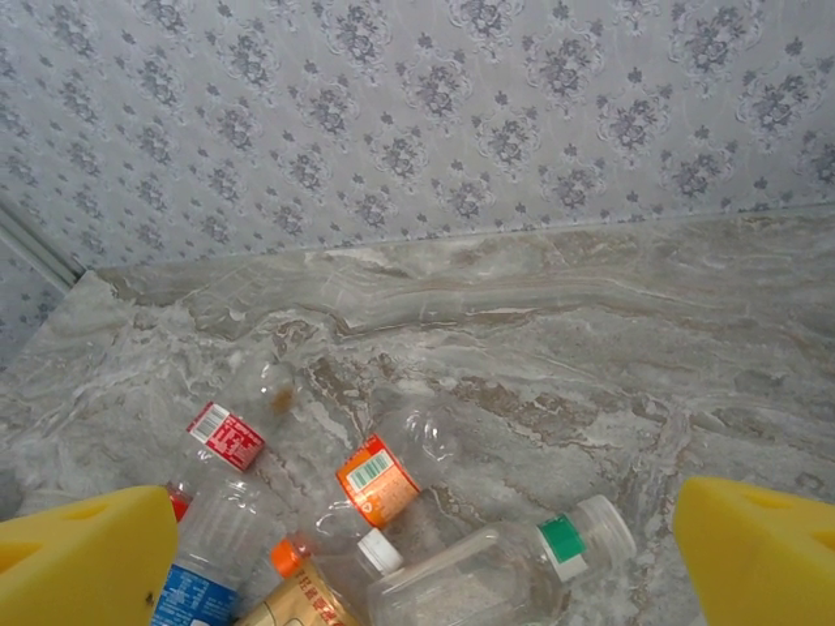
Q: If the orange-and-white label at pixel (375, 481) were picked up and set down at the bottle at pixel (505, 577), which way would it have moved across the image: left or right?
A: right
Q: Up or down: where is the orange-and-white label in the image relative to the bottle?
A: up
